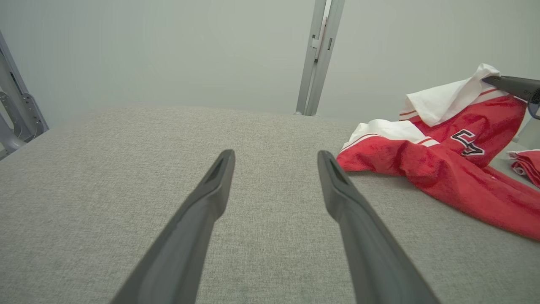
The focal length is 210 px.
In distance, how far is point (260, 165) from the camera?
28.1cm

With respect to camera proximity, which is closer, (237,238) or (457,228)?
(237,238)

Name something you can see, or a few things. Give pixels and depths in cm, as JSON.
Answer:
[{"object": "garment", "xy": [442, 168], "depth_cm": 24.9}]

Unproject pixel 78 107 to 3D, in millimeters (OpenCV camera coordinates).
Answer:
(-711, -139, 740)

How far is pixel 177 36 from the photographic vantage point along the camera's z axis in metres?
0.626

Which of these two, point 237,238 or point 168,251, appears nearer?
point 168,251

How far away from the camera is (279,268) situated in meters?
0.178

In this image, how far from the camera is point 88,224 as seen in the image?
19.1 centimetres

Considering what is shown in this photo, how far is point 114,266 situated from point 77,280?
27mm

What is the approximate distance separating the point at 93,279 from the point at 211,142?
20.3cm

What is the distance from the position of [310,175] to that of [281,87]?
1.675 feet

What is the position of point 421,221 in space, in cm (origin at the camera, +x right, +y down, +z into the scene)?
(17.6, 8.8, 23.2)

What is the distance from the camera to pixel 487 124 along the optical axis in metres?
0.279

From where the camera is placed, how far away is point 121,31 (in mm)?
612

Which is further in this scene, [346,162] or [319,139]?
[319,139]

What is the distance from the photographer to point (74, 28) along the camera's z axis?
600 millimetres

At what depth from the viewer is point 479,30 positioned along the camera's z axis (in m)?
0.614

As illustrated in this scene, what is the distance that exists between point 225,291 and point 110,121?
0.348 metres
